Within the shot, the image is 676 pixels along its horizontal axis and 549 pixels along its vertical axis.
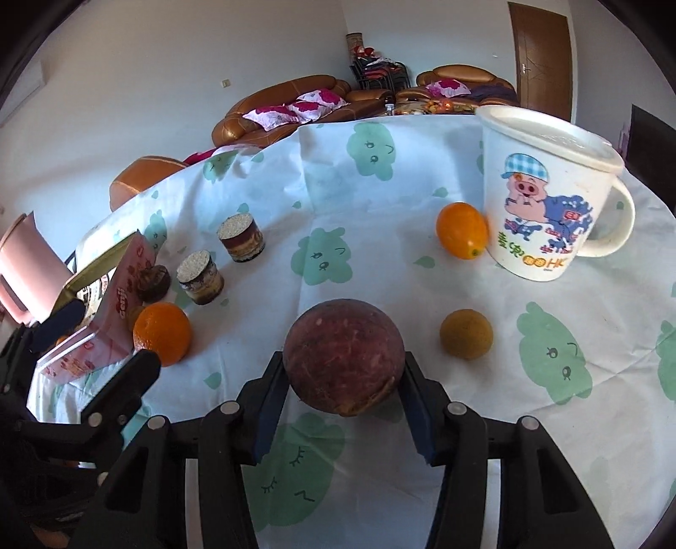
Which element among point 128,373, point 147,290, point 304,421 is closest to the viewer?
point 128,373

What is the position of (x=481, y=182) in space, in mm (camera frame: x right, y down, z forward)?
(124, -95, 190)

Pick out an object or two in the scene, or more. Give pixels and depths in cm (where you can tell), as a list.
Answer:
- round purple fruit (342,359): 8.7 cm
- small orange (461,236): 15.0 cm
- yellowish fruit (466,333): 11.1 cm
- pink kettle (21,270)
- mug (545,190): 9.2 cm

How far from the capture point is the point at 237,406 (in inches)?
2.87

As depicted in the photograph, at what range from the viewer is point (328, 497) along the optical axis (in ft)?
0.289

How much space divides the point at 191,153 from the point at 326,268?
105.52 inches

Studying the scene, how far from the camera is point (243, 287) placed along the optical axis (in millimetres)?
190

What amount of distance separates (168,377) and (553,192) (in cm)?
26.0

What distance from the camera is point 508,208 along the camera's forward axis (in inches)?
4.75

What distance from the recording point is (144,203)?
26.7 cm

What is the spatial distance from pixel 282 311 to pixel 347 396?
92 mm

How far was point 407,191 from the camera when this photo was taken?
0.709 feet

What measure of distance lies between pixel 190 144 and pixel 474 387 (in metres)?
2.807

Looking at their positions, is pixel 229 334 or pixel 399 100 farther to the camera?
pixel 399 100

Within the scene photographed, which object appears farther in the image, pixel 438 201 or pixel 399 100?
pixel 399 100

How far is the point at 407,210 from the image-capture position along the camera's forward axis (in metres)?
0.209

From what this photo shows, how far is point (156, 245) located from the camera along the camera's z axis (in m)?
0.269

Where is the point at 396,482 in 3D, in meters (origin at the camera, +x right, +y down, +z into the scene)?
(0.024, 0.083, 0.088)
